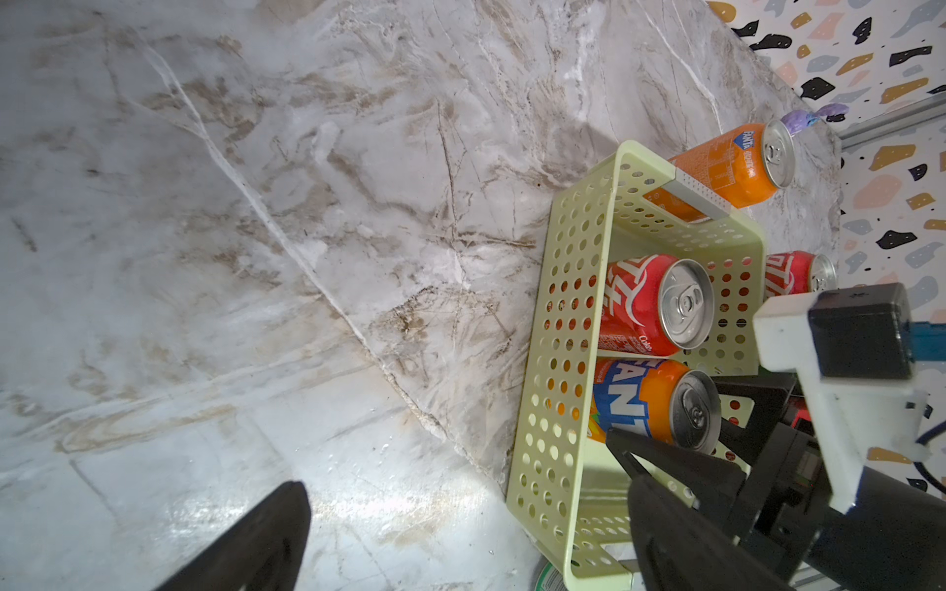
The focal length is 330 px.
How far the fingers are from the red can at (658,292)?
17.1 centimeters
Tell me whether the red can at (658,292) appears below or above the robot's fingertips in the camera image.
above
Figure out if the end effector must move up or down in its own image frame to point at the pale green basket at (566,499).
down
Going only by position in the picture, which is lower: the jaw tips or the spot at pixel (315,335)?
the jaw tips
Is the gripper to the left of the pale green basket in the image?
yes
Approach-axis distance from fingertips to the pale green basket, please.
7.9 centimeters
